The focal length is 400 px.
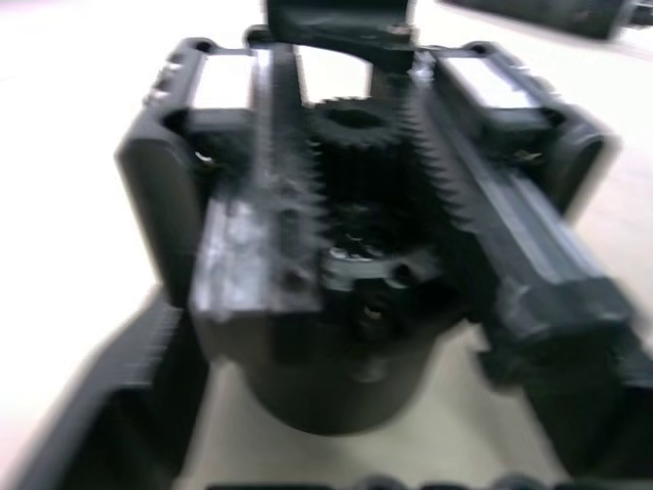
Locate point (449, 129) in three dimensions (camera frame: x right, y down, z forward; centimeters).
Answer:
(1.9, -1.8, 6.3)

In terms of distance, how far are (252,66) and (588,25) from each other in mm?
360

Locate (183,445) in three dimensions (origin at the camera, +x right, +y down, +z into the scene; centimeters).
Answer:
(-2.4, 3.5, 6.8)

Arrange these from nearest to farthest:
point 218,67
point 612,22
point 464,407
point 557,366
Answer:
1. point 557,366
2. point 218,67
3. point 464,407
4. point 612,22

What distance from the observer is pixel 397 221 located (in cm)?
6.5

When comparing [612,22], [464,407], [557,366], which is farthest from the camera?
[612,22]

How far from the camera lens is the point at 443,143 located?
0.061 m

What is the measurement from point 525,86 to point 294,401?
0.232 ft

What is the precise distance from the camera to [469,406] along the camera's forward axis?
92 millimetres

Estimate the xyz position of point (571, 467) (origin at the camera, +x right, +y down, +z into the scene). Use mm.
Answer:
(41, 38, 67)

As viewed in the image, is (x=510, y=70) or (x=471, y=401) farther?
(x=471, y=401)

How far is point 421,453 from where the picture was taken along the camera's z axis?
0.277ft

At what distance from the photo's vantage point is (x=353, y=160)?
0.205 feet

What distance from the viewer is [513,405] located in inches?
3.66

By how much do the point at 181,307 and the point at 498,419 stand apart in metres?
0.073

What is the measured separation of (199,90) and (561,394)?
7.7 cm

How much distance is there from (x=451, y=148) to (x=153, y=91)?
0.151 ft

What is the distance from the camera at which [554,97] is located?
6.4 cm

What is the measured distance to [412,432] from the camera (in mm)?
88

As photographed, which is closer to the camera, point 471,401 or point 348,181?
point 348,181

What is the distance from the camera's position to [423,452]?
0.085 meters

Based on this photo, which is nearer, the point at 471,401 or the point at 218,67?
the point at 218,67
